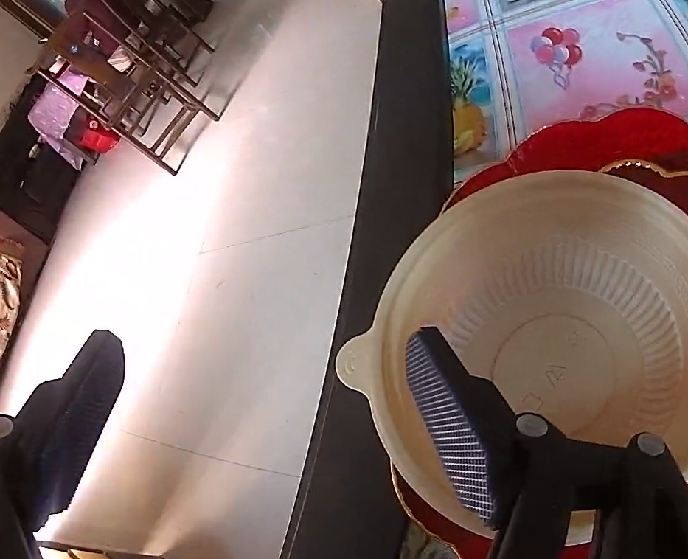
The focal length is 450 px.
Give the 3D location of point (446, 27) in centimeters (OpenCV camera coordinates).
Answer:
(9.9, -21.5, 35.0)

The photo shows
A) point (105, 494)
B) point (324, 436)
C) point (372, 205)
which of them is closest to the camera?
point (324, 436)

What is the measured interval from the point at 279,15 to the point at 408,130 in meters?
2.801

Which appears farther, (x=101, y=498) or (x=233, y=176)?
(x=233, y=176)

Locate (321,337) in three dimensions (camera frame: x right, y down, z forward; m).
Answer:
(-0.064, 0.169, 1.322)

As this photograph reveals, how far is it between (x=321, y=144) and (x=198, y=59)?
6.665 ft

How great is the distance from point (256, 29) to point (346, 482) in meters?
3.089

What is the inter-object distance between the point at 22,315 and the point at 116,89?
6.693 ft

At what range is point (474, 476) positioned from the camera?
0.267ft

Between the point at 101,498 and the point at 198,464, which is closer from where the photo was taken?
the point at 198,464

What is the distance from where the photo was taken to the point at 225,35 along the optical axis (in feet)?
9.833

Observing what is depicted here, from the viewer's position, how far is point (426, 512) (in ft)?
0.515

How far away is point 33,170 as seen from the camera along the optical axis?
3164 mm

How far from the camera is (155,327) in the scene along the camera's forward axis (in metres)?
1.792

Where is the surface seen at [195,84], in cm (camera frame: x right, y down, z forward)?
(-101.0, -135.0, 282.9)

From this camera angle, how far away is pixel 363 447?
0.234 meters

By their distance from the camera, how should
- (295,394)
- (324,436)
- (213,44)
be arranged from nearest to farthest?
(324,436) < (295,394) < (213,44)

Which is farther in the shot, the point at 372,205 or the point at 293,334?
the point at 293,334

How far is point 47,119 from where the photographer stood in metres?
2.917

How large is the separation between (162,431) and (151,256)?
935 millimetres

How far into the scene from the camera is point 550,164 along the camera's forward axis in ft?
0.662

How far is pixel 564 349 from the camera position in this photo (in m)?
0.172

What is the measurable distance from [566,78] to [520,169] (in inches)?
4.49
